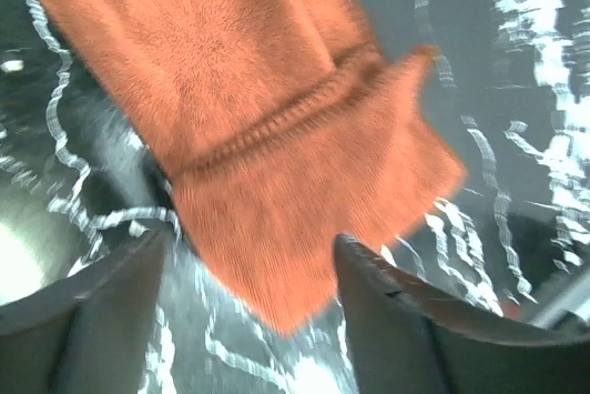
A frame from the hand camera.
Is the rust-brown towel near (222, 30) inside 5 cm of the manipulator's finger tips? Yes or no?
no
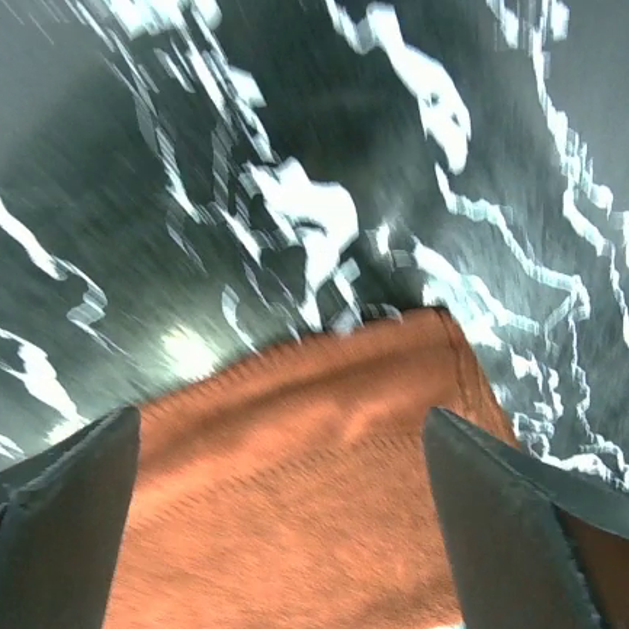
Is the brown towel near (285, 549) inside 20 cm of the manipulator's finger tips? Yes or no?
yes
